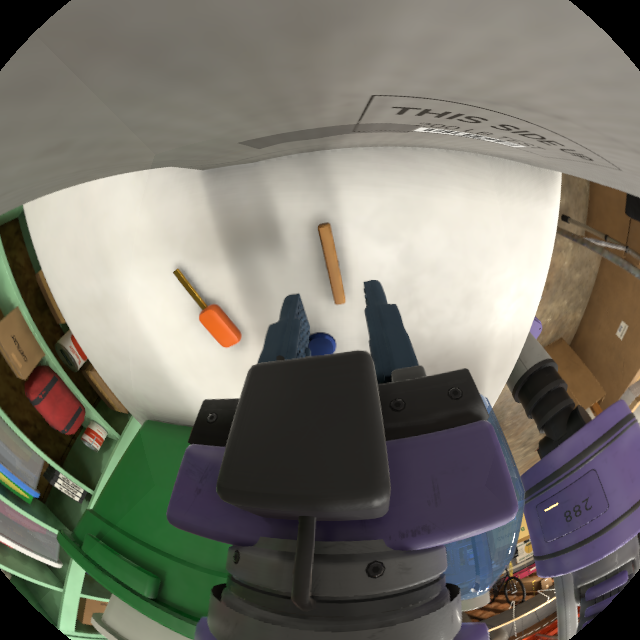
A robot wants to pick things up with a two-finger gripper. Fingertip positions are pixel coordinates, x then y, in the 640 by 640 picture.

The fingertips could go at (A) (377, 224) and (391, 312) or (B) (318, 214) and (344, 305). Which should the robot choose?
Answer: B

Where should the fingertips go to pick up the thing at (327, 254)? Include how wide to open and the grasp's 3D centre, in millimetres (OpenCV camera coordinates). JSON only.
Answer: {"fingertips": [[314, 266], [351, 259]], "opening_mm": 33, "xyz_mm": [11, -48, 203]}

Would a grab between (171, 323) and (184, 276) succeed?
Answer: No

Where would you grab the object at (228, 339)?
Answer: [[191, 321], [230, 294]]

